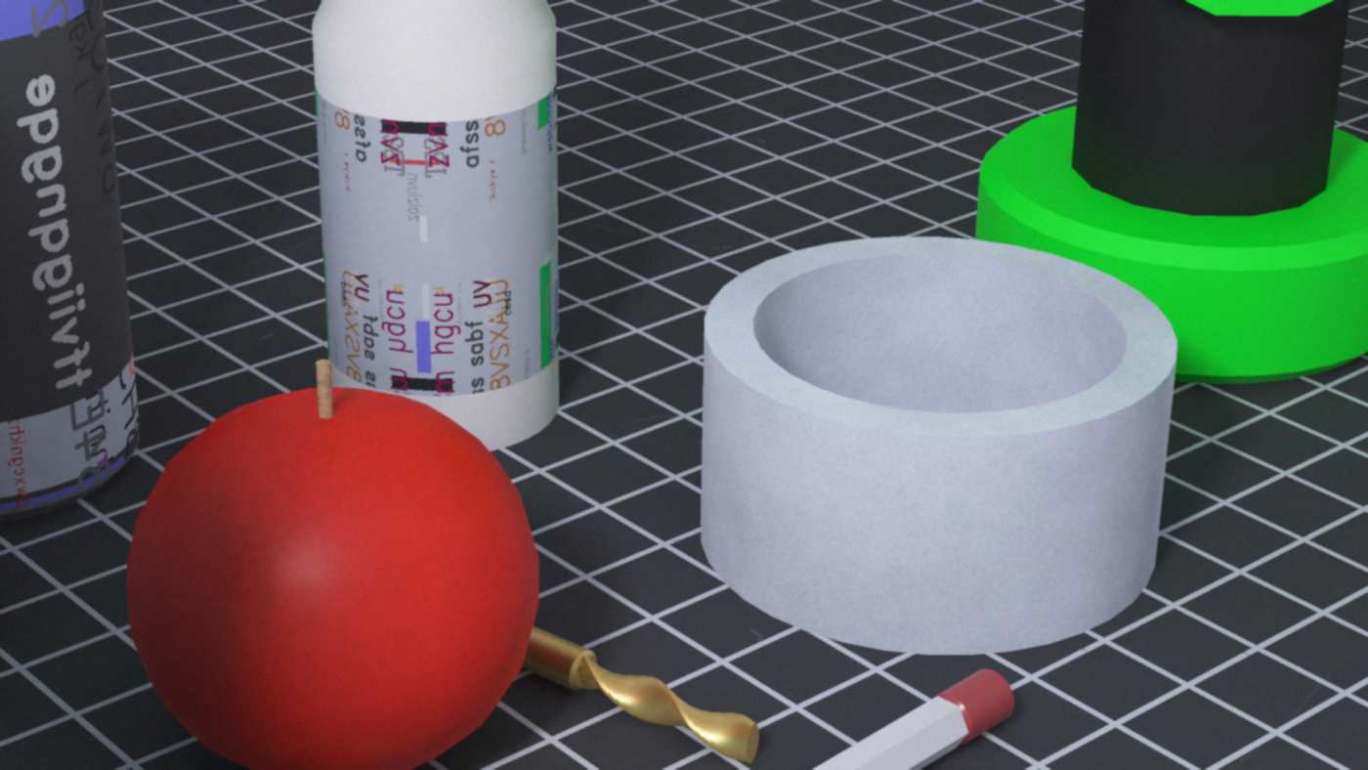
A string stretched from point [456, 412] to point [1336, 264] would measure 20.7 cm.
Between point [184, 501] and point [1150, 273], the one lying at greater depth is point [1150, 273].
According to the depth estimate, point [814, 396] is 51.8 cm from the camera.
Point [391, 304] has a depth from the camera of 58.2 cm.
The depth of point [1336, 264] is 62.3 cm.
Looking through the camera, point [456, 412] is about 59.2 cm away.
